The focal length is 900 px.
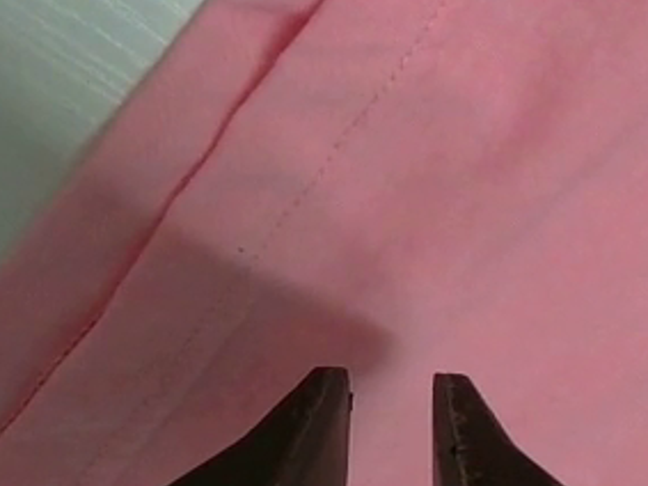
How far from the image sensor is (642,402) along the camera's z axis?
199mm

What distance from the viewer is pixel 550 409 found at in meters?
0.191

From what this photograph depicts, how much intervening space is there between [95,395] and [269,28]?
6.9 cm

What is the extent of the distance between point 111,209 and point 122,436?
0.044m

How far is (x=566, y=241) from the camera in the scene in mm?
173

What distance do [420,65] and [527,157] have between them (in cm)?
2.8

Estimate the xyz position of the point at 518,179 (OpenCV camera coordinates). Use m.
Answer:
(0.036, -0.012, 0.164)

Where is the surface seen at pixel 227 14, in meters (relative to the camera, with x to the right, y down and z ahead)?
(-0.014, -0.034, 0.137)

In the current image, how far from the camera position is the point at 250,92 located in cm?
14.3

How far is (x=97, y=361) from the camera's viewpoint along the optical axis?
0.155m

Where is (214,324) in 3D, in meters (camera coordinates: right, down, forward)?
(-0.019, 0.014, 0.159)

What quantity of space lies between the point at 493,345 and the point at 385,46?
66 mm

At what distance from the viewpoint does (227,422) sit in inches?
6.62

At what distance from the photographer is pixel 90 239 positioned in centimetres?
14.6

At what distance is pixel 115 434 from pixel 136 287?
2.9 cm

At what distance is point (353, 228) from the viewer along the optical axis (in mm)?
158

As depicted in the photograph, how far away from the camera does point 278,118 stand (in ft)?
0.479

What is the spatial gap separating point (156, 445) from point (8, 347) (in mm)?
33
